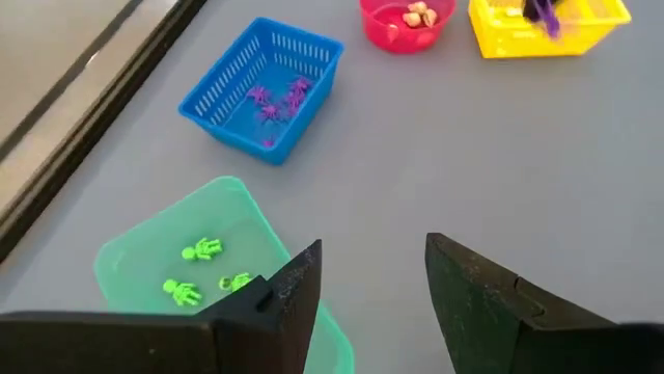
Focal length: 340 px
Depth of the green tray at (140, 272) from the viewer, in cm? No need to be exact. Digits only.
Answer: 29
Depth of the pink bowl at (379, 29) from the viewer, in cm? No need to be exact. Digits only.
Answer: 40
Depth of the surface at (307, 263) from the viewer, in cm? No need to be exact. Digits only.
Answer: 8
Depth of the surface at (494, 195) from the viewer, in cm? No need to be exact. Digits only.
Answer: 34
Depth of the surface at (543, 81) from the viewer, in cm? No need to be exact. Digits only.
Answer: 40
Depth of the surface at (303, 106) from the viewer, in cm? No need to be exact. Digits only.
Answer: 32
